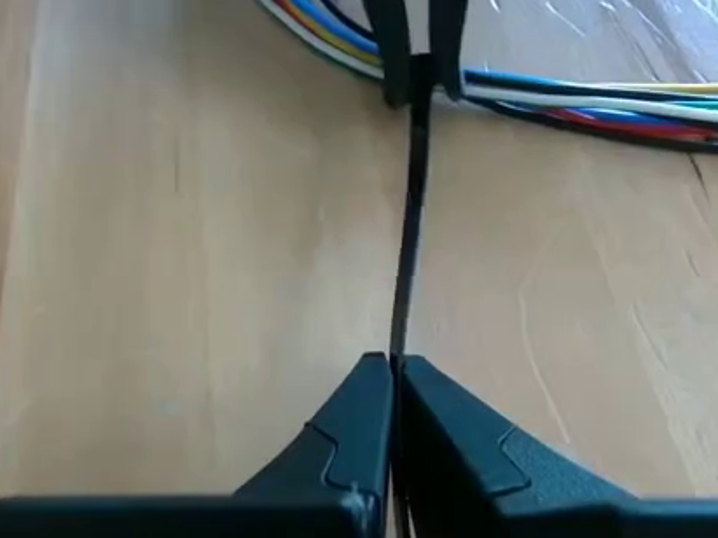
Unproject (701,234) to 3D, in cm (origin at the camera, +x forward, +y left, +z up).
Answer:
(13.5, -8.1, 0.8)

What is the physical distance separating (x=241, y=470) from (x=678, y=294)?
0.332 ft

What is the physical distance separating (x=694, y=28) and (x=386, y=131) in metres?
0.10

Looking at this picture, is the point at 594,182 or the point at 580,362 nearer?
the point at 580,362

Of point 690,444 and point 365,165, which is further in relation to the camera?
point 365,165

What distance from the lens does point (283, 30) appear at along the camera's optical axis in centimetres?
16.2

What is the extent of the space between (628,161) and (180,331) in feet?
0.38

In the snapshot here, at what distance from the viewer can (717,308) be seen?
126 mm

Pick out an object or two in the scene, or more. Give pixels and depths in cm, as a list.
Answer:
- table (133, 231): 12.9 cm

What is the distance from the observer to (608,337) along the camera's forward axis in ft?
0.40

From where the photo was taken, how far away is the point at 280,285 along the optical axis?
0.12 meters

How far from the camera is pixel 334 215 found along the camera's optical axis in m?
0.13

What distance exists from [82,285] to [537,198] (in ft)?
0.35

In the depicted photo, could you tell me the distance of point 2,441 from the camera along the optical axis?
10.5 cm

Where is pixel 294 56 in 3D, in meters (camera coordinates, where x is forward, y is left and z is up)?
(0.157, 0.018, 0.058)

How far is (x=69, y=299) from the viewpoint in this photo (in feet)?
0.39

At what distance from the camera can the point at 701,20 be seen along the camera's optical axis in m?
0.17

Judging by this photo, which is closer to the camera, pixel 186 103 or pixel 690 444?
pixel 690 444
